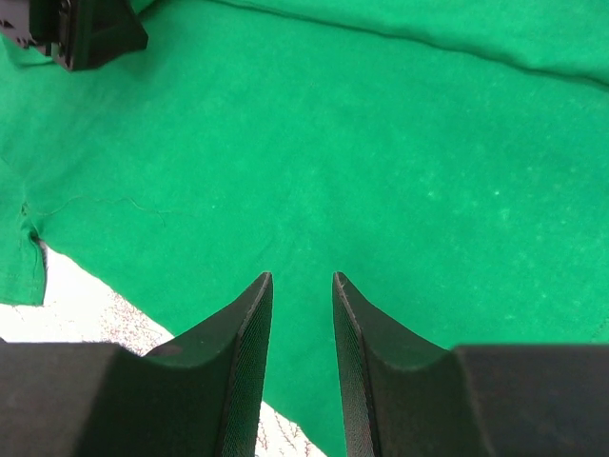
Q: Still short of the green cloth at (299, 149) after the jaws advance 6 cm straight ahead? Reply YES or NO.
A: YES
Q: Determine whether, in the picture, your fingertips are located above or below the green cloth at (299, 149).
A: below
